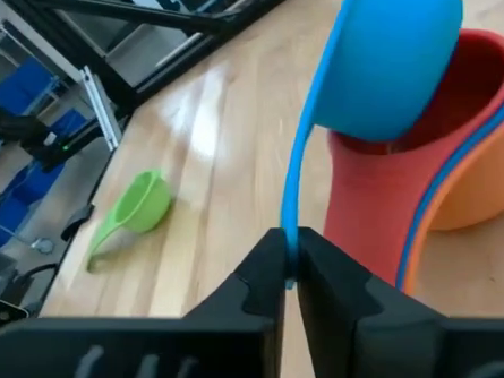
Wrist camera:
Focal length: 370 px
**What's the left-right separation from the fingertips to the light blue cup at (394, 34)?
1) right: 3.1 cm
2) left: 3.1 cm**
1

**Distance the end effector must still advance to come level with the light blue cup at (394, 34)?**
2.0 cm.

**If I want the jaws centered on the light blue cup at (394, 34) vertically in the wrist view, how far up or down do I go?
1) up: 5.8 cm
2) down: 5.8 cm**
1

